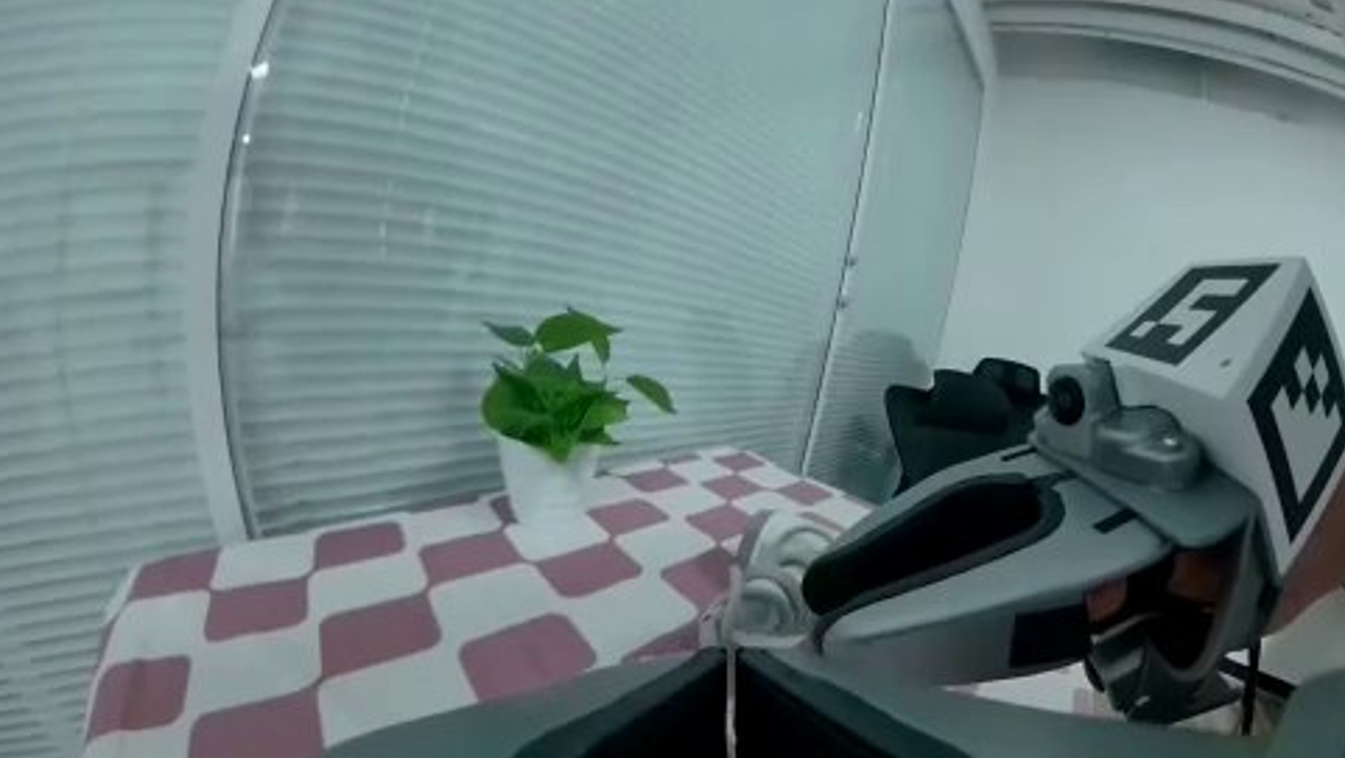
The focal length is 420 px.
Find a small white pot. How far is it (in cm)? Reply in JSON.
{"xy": [546, 490], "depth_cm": 37.5}
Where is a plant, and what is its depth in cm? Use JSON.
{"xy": [541, 401], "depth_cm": 37.5}
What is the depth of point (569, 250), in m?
0.491
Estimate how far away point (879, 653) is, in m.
0.107
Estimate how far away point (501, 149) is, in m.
0.383
